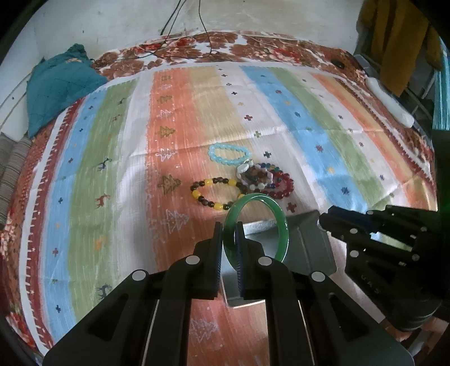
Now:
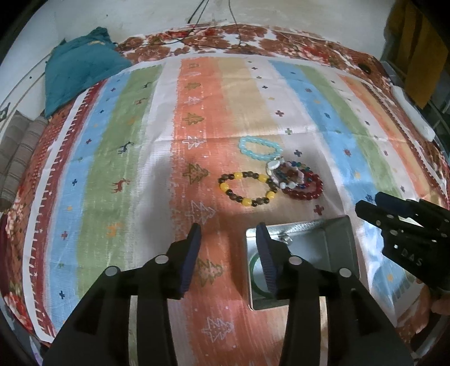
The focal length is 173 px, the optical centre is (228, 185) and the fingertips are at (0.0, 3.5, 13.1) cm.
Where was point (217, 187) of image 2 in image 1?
[189, 195]
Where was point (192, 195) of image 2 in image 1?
[166, 204]
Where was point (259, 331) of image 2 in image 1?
[243, 329]
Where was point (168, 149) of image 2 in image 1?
[143, 163]
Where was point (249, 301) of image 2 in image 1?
[225, 301]
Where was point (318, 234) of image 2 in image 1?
[293, 229]
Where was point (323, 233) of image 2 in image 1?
[297, 229]
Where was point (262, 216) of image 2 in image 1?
[234, 218]
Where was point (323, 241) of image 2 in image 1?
[299, 236]
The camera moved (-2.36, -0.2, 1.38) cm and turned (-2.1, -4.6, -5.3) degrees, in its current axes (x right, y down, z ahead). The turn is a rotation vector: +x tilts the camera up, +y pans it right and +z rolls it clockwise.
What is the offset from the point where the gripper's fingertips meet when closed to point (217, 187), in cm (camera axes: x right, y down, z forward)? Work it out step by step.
Match in image 1: (189, 195)
Lens distortion: small
With the camera's turn undone = (189, 195) rotated by (2.1, 4.6, 5.3) degrees = (203, 186)
Shift in x = 203 - 217 = -14 px
Pixels from centre = 203 - 228 = -25 px
Depth = (focal length * move right - pixels from centre * move ahead) / shift = (173 * (-2.36) - (-25) * 1.38) / (-14) = (-408.28 - (-34.5)) / (-14) = -373.78 / (-14) = 26.7 cm
Right of the camera = (x - centre x) * depth / focal length = (217 - 228) * 26.7 / 173 = -1.7 cm
Down from the camera = (y - centre y) * depth / focal length = (187 - 185) * 26.7 / 173 = 0.3 cm
Offset = (right, down, depth) - fingertips = (-1.7, 0.3, 26.7) - (0.0, 3.5, 13.1) = (-1.7, -3.2, 13.6) cm
Would the fingertips close on that exact spot? no
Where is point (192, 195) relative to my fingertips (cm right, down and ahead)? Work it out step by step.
Match in image 1: (166, 204)
Lens distortion: too large to triangulate
Estimated depth ≈ 25.1 cm
Right of the camera = (x - centre x) * depth / focal length = (192 - 228) * 25.1 / 173 = -5.2 cm
Down from the camera = (y - centre y) * depth / focal length = (195 - 185) * 25.1 / 173 = 1.5 cm
Offset = (right, down, depth) - fingertips = (-5.2, 1.5, 25.1) - (0.0, 3.5, 13.1) = (-5.2, -2.0, 12.0) cm
Would the fingertips close on that exact spot? no
